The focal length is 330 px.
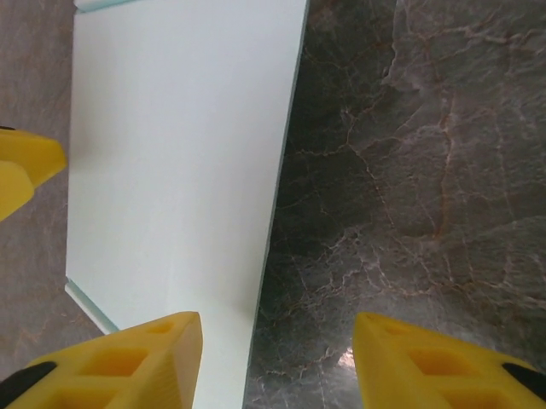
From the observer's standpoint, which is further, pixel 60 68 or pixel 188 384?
pixel 60 68

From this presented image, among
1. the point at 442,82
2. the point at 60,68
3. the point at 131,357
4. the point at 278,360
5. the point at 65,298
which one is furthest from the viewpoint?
the point at 65,298

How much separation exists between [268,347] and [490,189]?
0.11m

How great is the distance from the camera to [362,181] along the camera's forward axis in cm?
11.6

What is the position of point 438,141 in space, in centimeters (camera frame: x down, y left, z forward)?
(-1.8, -4.9, 10.0)

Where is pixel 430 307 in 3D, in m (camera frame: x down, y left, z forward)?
(0.033, -0.048, 0.104)

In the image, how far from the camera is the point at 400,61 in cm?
10.6

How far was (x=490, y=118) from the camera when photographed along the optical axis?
3.58 inches

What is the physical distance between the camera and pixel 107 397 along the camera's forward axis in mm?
58

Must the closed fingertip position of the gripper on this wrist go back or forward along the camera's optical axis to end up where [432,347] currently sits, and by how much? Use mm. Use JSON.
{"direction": "back", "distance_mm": 23}

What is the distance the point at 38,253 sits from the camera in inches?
13.99

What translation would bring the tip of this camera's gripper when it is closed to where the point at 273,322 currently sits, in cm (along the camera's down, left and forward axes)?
(1.8, 0.2, 5.3)

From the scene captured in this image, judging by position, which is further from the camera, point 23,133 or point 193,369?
point 23,133

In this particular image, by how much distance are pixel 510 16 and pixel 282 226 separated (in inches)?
3.89

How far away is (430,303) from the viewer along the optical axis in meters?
0.10

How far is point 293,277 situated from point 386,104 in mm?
75

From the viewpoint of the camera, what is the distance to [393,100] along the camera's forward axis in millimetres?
108

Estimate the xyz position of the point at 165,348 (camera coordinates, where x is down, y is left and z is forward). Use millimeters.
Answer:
(31, 23, 70)

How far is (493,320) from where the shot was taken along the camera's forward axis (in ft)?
0.31

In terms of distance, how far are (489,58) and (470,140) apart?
22 mm

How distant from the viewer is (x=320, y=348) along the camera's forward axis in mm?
131

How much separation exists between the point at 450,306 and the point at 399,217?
0.03 m

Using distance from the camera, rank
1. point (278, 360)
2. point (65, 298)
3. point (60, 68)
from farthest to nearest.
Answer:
point (65, 298) → point (60, 68) → point (278, 360)

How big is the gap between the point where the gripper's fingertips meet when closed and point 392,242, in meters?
0.05

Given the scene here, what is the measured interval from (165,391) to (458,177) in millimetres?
93

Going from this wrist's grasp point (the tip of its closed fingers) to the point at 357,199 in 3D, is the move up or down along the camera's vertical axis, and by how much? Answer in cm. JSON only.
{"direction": "up", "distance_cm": 3.6}

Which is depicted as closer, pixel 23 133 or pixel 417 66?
pixel 417 66
